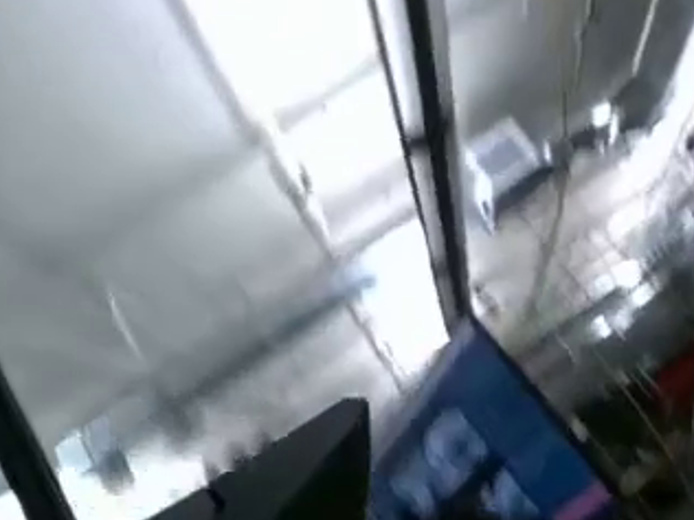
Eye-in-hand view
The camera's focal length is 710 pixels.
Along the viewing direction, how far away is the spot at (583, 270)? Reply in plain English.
That's 4.82 m.
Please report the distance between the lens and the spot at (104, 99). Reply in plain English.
Its depth is about 2.31 m.
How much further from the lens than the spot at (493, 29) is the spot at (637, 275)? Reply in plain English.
That's about 1.97 m.
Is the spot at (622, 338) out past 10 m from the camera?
No.
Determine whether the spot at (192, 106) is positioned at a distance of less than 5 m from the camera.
Yes.
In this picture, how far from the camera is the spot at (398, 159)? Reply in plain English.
The depth is 3.15 m.
